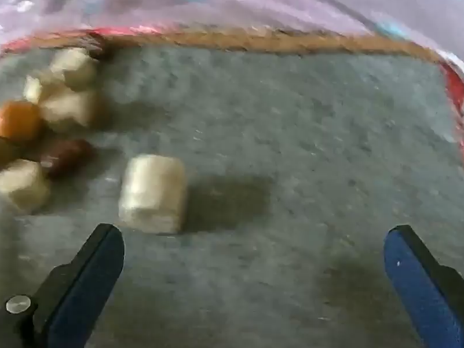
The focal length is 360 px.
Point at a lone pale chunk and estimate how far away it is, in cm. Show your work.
Position in the image: (153, 194)
Endpoints: (121, 189), (188, 199)
Size in pixels = √((188 − 121)² + (199 − 189)²) = 68 px
Physical size ≈ 3.0 cm
Depth = focal length × physical size ÷ size in pixels = 360 × 3.0 ÷ 68 = 15.9 cm
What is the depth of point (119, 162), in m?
0.18
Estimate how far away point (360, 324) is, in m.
0.12
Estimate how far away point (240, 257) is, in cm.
14.7
